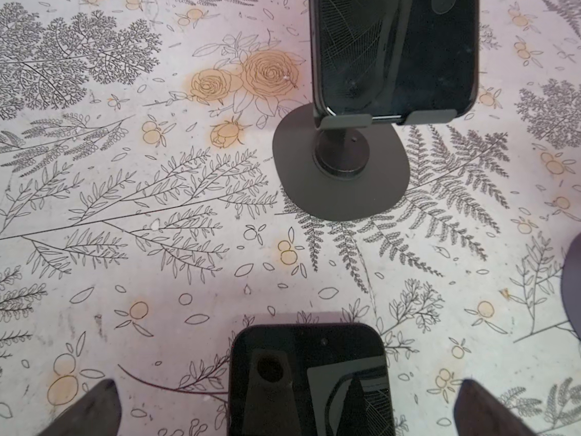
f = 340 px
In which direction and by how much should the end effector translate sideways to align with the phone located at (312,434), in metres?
right by 0.009
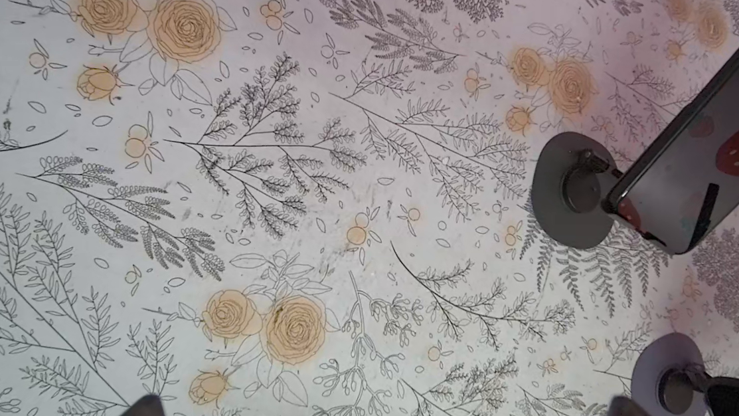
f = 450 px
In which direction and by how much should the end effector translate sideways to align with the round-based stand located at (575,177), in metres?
right by 0.138
